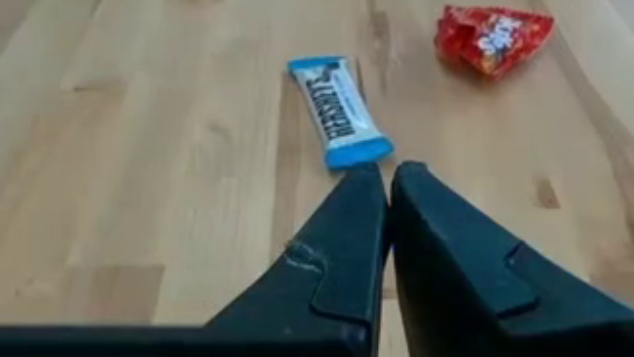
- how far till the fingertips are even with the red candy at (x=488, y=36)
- The red candy at (x=488, y=36) is 26.4 cm ahead.
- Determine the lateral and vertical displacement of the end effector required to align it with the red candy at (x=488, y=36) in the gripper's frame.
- Move 8.0 cm to the right and 4.3 cm down.
